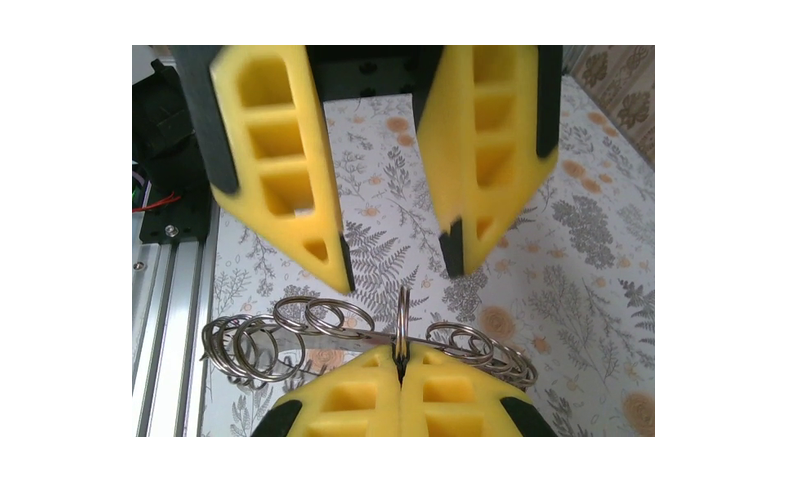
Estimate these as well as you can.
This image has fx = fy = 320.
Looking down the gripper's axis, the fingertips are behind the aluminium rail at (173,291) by 22.3 cm.
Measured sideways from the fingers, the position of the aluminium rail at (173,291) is 24.4 cm left.
